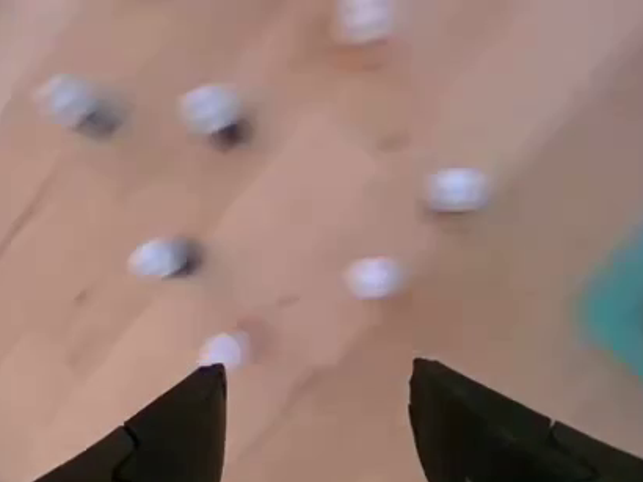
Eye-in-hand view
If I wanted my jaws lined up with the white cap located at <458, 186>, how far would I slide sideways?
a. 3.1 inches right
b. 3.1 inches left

a

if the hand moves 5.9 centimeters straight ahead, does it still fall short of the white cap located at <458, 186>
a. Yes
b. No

a

